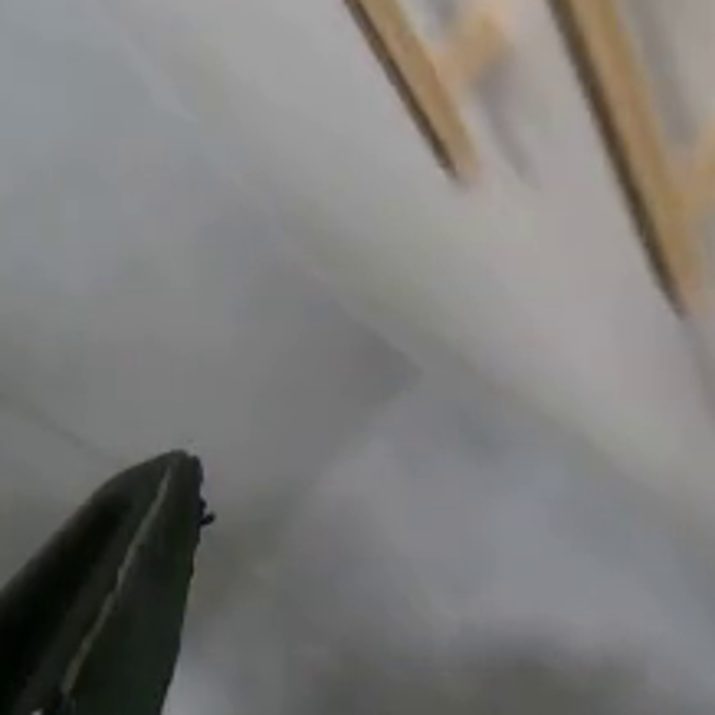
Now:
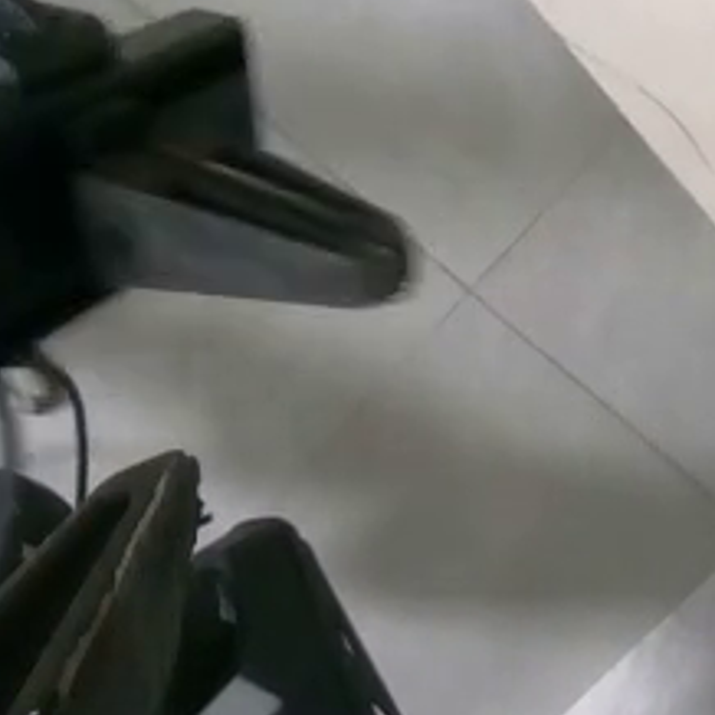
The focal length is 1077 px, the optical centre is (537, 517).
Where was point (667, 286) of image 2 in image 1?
[124, 341]
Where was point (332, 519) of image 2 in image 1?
out of view
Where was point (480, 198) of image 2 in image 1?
out of view
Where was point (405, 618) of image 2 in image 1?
out of view
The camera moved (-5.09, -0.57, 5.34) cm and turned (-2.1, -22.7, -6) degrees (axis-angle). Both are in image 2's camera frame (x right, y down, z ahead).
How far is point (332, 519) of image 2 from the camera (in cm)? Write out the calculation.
In image 1: out of view, so can't triangulate
Estimated depth ≈ 73.7 cm
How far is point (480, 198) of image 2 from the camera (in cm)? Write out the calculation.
In image 1: out of view, so can't triangulate
Estimated depth ≈ 62.1 cm
